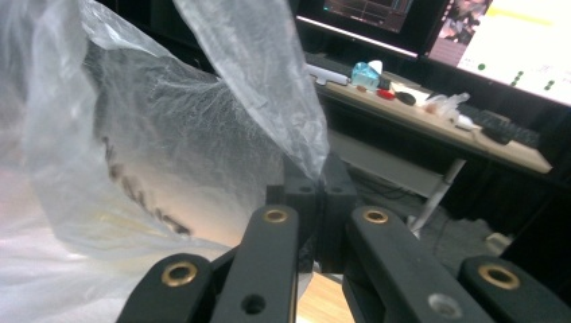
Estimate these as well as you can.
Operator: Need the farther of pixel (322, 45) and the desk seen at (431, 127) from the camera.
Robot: pixel (322, 45)
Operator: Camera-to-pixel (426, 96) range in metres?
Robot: 1.3
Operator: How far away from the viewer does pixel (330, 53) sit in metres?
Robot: 1.7
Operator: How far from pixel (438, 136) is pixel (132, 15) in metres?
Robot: 1.3
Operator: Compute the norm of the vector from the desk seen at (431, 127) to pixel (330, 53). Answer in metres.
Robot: 0.9
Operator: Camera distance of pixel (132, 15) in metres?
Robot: 1.2
